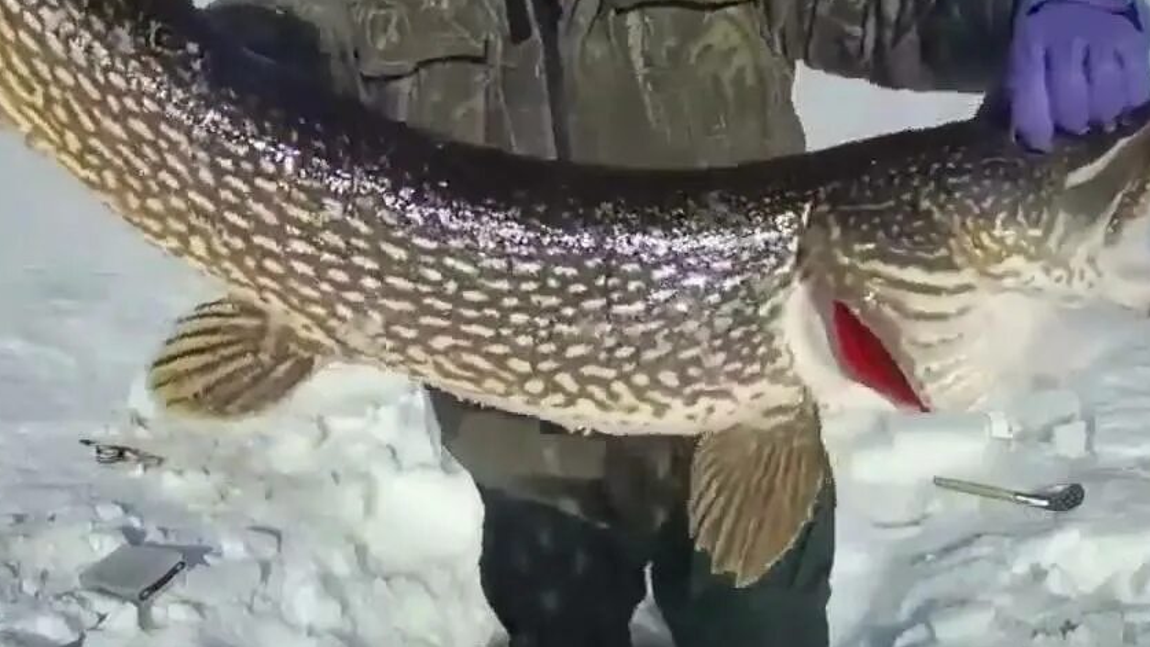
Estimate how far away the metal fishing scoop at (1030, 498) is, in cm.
185.4
